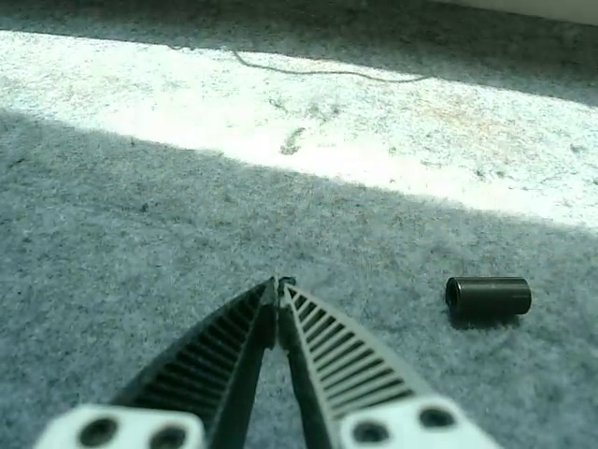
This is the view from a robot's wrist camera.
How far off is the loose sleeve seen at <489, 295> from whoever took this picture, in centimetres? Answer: 19.6 centimetres.
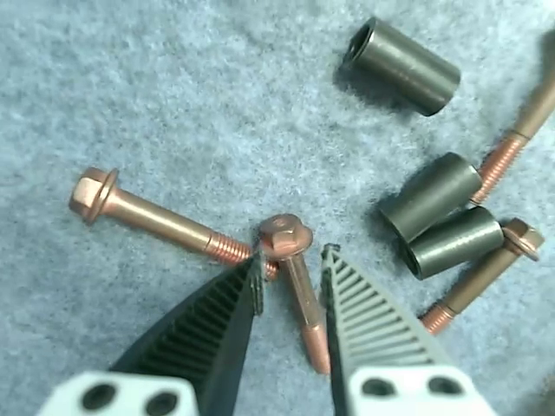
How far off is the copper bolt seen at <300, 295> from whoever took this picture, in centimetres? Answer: 15.0 centimetres.
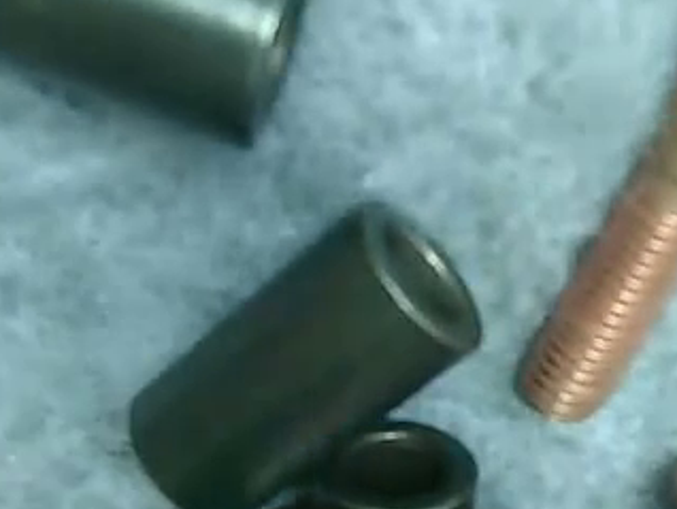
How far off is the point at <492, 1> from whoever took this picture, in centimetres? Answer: 8.9 centimetres.
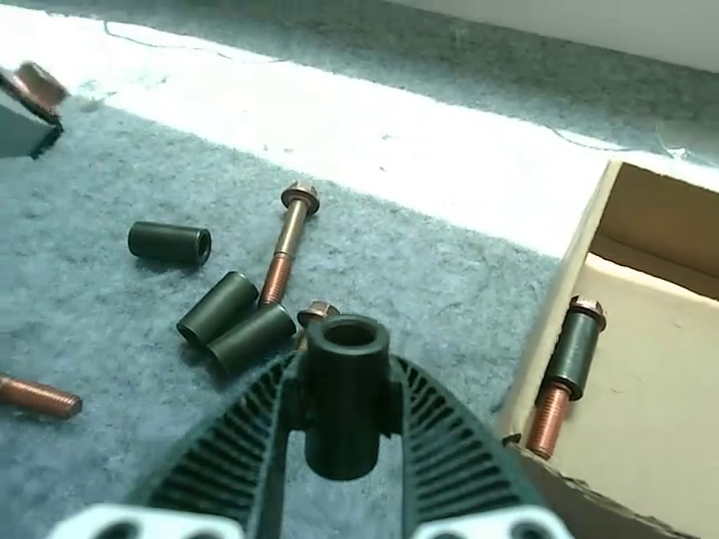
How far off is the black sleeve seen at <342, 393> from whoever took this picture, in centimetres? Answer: 11.3 centimetres.
